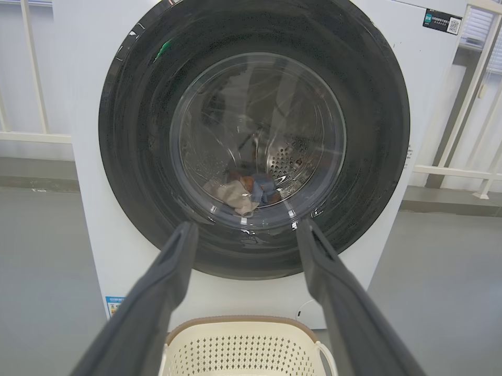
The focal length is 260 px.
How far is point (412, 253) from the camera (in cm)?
97.7
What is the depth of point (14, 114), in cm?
95.0
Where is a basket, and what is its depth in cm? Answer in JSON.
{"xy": [228, 345], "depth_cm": 48.8}
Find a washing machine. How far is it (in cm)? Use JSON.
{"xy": [251, 102], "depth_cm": 41.5}
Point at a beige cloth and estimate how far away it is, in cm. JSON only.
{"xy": [232, 196], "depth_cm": 49.0}
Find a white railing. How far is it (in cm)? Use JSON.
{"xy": [495, 174], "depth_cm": 114.0}
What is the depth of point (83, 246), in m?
0.77
